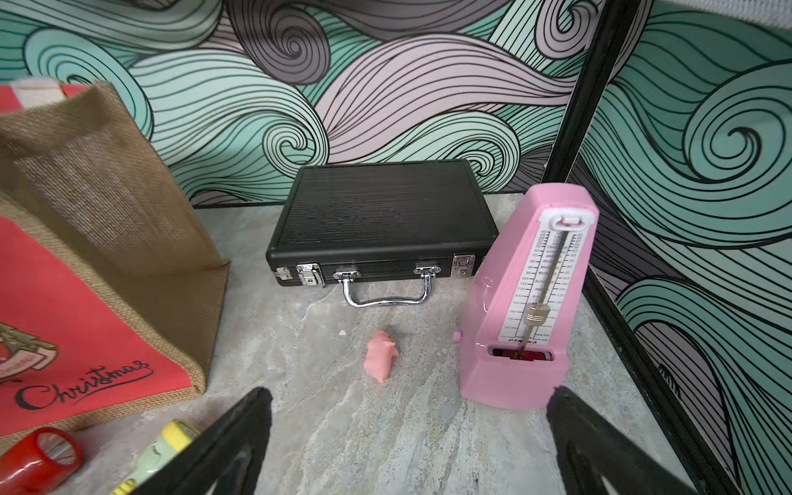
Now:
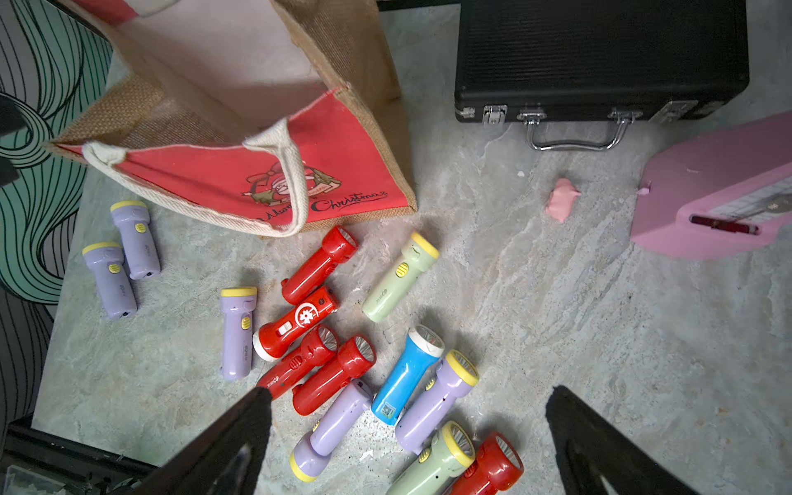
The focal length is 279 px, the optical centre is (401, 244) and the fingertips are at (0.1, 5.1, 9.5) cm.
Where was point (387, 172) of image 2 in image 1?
[123, 324]
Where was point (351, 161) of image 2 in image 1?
[55, 304]
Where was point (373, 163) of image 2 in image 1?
[93, 310]
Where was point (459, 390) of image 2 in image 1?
out of view
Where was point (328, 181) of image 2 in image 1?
[34, 346]
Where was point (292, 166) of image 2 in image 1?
out of view
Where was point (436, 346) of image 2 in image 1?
out of view
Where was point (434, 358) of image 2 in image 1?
out of view
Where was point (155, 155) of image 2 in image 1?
out of view
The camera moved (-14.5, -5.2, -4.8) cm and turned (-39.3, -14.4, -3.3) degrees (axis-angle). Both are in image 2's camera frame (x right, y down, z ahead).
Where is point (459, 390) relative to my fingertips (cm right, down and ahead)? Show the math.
Same point in image 1: out of view, so can't triangulate
Depth by eye ≈ 32.5 cm
Right of the camera ≈ 6.7 cm
Down from the camera ≈ 15.8 cm
Offset = (right, down, depth) − fingertips = (6.7, 15.8, 32.5) − (0.1, 5.1, 9.5) = (6.6, 10.7, 23.0) cm
Between the fingers? no
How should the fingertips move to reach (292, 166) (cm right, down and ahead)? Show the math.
Same point in image 1: out of view, so can't triangulate
Depth by eye ≈ 20.4 cm
Right of the camera ≈ -8.0 cm
Down from the camera ≈ -5.4 cm
Offset = (right, down, depth) − fingertips = (-8.0, -5.4, 20.4) − (0.1, 5.1, 9.5) = (-8.1, -10.5, 10.9) cm
Between the fingers? no
